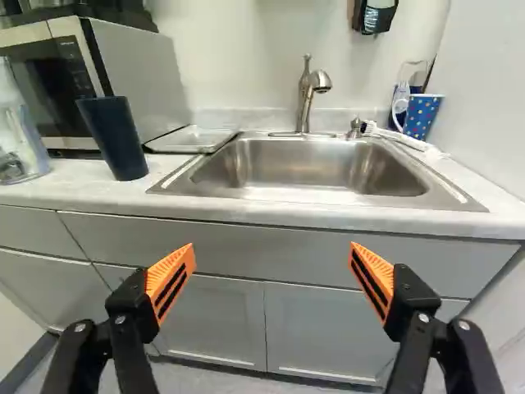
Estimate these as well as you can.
Reading this image like a line of English text, which would you reach first, the tap or the dark cup?
(A) the dark cup
(B) the tap
-> A
Does moving the dark cup a short way to the right in the image take it farther from the tap?
(A) no
(B) yes
-> A
Does `assert z(the dark cup) <= z(the tap)` pass, with z the distance along the camera's optical axis?
(A) no
(B) yes
-> B
Would a person facing the camera need to reach to their left to get the microwave at (139,71)?
(A) no
(B) yes
-> A
